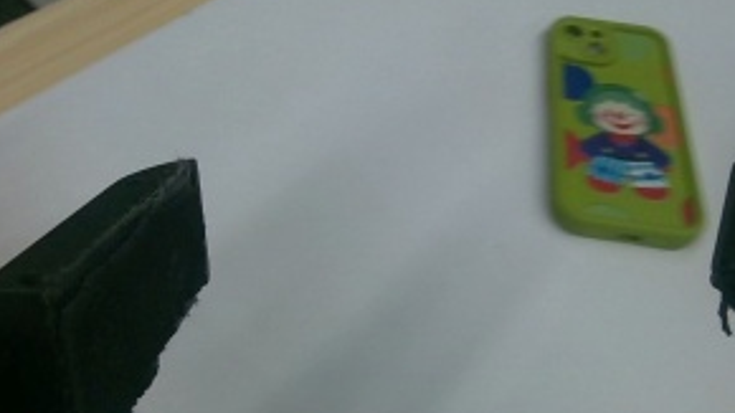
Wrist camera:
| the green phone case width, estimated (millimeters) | 76 |
